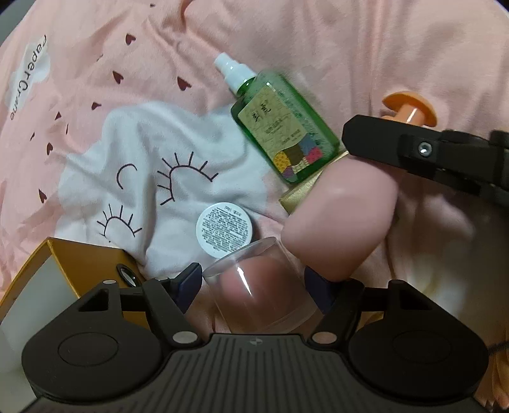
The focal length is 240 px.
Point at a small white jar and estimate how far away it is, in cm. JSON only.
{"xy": [224, 229], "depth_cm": 15.7}
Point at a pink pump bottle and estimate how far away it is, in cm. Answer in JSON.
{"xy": [340, 219], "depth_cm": 8.6}
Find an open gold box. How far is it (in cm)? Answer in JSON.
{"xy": [86, 264], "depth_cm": 11.2}
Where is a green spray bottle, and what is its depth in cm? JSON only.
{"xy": [280, 127], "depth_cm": 15.0}
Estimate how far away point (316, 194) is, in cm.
9.4
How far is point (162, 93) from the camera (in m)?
0.164
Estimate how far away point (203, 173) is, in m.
0.174
